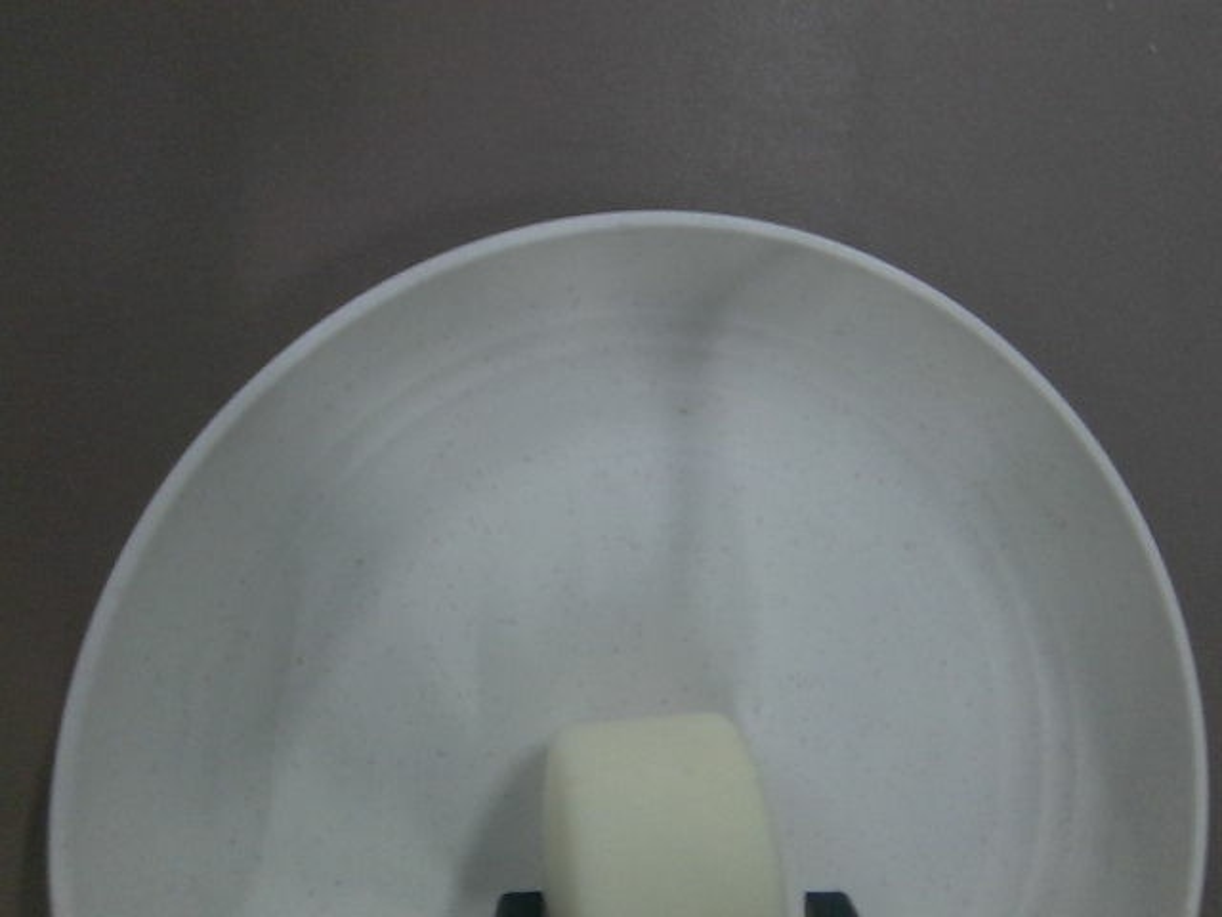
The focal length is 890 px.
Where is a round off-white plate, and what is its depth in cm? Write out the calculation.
Pixel: (617, 463)
Edge pixels: (119, 564), (1159, 564)
Size in pixels = 1159 - 119 = 1040 px
Actual size ~ 18.2 cm
Depth = focal length * actual size / size in pixels = 890 * 18.2 / 1040 = 15.6 cm
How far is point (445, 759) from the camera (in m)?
0.161
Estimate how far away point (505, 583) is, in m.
0.166
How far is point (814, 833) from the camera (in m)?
0.172
